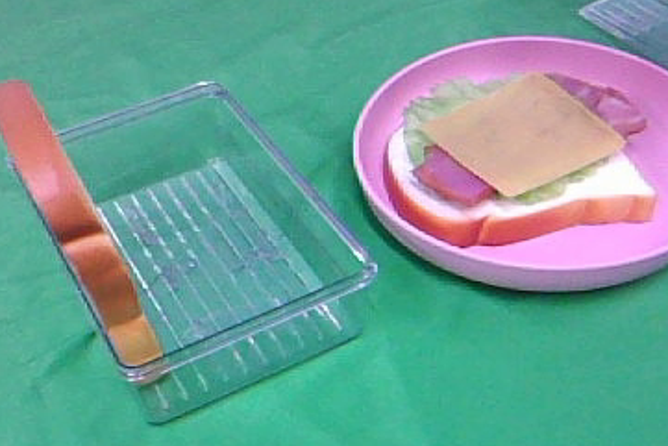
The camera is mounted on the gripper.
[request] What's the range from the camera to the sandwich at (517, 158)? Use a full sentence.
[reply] From the lens, the sandwich at (517, 158) is about 19.8 in away.
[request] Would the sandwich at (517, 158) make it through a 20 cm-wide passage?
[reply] Yes.
